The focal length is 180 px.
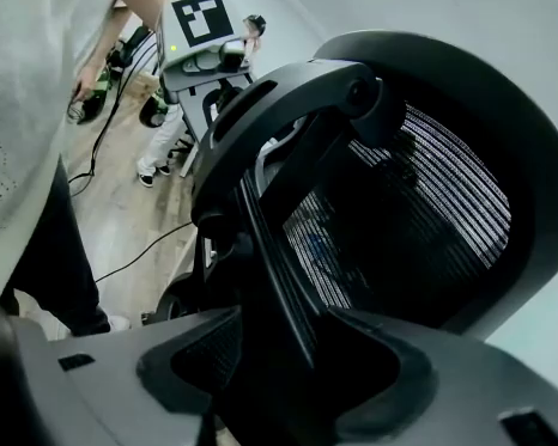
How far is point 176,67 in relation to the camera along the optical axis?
0.454 ft

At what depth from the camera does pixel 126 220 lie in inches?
40.77

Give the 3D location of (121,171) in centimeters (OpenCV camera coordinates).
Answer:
(-133.1, -41.8, 122.5)

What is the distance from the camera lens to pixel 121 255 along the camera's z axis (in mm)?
892

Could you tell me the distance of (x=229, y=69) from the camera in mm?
161

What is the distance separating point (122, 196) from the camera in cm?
111.0

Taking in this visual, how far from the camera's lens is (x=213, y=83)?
0.522 ft

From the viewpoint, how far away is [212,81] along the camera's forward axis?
0.518ft

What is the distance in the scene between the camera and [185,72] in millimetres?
142

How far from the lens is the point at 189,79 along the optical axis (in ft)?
0.481
